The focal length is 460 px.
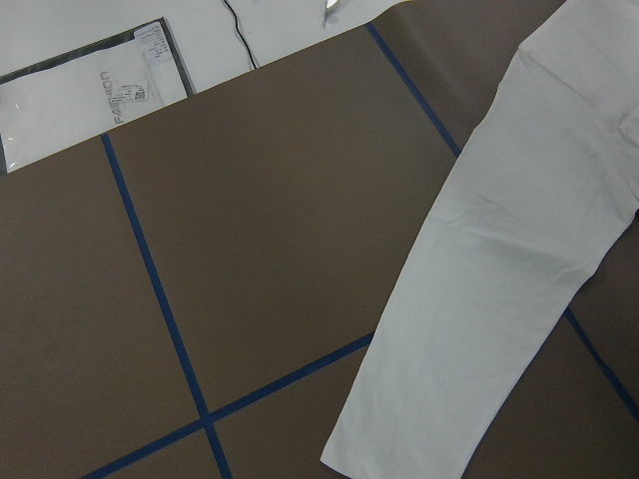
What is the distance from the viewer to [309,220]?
0.565m

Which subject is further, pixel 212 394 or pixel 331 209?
pixel 331 209

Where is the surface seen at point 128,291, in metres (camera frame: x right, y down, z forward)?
(-0.224, 0.058, 0.544)

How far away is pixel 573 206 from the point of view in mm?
552

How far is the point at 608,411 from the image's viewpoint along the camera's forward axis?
471 mm

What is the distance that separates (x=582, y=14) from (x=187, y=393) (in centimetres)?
72.4

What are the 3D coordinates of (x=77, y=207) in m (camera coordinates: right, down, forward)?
(-0.307, -0.045, 0.587)

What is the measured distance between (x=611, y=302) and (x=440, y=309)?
0.187m

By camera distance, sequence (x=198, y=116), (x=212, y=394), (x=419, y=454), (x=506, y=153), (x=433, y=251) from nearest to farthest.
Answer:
1. (x=419, y=454)
2. (x=212, y=394)
3. (x=433, y=251)
4. (x=506, y=153)
5. (x=198, y=116)

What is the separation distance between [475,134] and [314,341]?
0.333m

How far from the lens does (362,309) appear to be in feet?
1.713

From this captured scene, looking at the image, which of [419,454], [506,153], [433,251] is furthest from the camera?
[506,153]

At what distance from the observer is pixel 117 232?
572mm

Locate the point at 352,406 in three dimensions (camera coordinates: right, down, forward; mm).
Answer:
(34, 172, 487)

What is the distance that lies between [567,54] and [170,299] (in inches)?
24.02

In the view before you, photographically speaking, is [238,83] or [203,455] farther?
[238,83]

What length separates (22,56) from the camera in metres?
0.813

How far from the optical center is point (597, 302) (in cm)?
51.0

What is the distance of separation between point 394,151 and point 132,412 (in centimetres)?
43.2

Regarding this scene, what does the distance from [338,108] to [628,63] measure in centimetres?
39.3

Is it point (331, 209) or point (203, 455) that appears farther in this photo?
point (331, 209)

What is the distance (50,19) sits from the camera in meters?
0.840

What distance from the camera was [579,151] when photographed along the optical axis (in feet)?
1.892
